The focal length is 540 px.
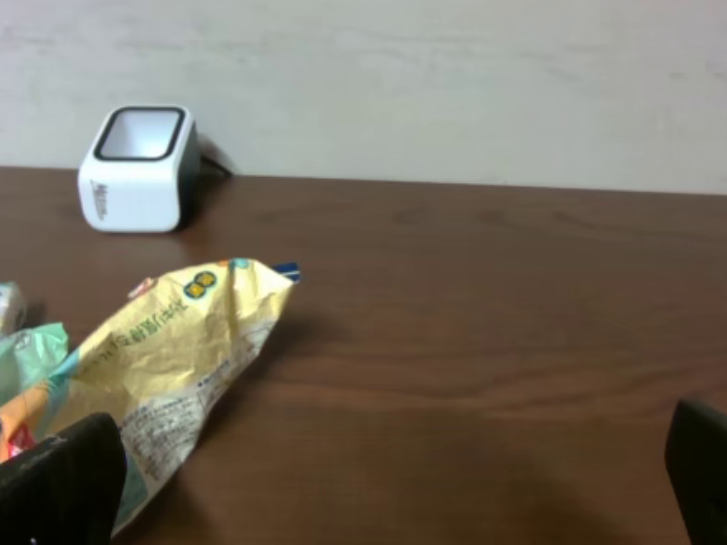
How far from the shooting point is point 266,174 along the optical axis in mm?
621

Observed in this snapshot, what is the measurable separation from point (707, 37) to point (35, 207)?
0.689 meters

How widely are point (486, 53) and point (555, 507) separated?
43.1cm

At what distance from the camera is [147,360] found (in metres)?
0.264

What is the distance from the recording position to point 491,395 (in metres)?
0.329

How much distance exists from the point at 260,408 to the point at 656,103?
49.9cm

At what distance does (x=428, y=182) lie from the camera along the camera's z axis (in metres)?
0.604

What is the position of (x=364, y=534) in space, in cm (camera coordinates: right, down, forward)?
(0.1, 12.4, 25.5)

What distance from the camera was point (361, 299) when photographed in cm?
41.4

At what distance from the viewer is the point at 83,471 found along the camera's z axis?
0.083 m

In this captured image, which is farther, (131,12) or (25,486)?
(131,12)

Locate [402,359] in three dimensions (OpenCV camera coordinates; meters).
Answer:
(0.026, 0.057, 0.357)

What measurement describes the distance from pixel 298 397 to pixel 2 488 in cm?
26.3

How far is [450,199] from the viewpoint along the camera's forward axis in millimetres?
565

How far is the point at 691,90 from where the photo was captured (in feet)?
1.744

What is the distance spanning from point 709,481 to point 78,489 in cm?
9.6

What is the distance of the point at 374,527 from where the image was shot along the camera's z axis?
10.13 inches

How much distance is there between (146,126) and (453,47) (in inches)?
12.21

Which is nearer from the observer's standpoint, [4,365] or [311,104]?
[4,365]

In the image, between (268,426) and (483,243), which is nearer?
(268,426)

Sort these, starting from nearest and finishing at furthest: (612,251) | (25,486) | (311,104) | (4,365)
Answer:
(25,486), (4,365), (612,251), (311,104)

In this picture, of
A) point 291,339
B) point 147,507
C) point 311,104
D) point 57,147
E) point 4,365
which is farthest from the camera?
point 57,147

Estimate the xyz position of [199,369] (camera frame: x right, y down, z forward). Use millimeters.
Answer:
(-84, 49, 279)
